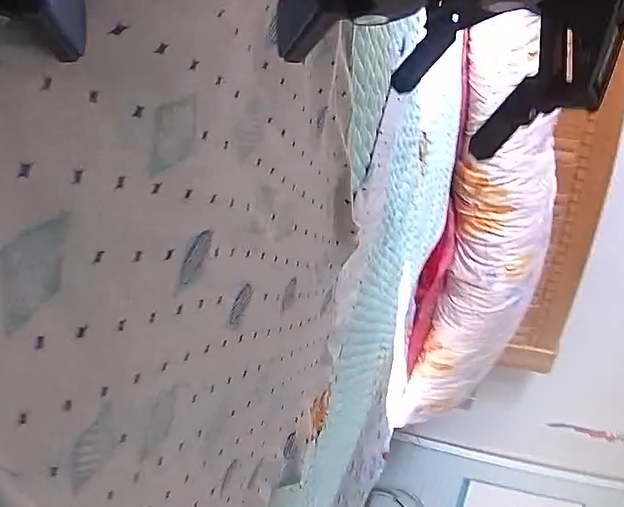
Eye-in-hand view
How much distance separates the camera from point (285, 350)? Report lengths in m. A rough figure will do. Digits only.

0.4

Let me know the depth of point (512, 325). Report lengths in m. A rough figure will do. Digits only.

1.7

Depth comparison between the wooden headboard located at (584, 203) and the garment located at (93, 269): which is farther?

wooden headboard

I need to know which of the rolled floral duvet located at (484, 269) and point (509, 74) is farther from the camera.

rolled floral duvet located at (484, 269)

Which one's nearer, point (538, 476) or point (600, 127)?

point (600, 127)

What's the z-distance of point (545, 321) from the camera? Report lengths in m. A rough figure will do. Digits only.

2.1

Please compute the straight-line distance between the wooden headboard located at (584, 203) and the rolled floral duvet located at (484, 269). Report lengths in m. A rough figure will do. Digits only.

0.5

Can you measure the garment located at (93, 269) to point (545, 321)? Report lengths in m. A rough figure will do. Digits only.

2.1

